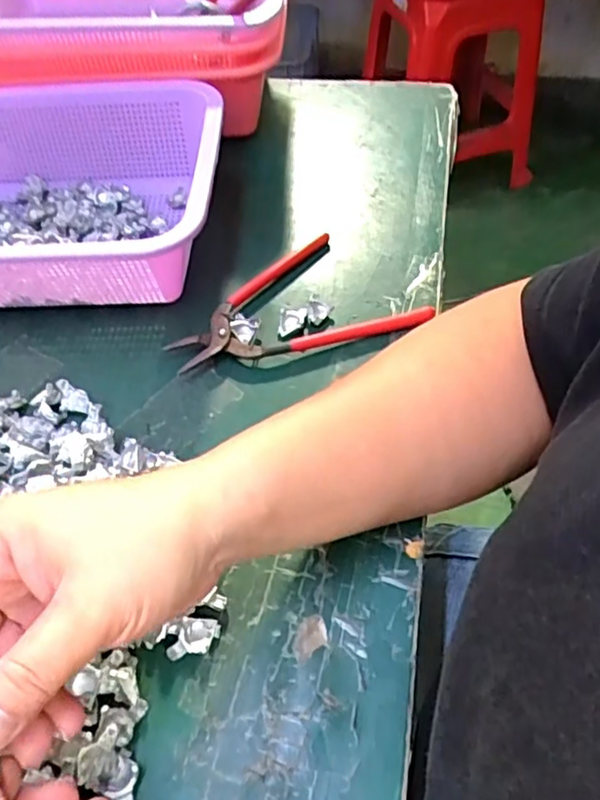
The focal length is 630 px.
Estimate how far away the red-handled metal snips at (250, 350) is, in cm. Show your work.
Opposite edges: (178, 370), (435, 315)
Actual size ≈ 17.7 cm
Size in pixels = √((435 - 178)² + (370 - 315)²) = 263 px
Depth = focal length × actual size / size in pixels = 630 × 17.7 / 263 = 42.4 cm
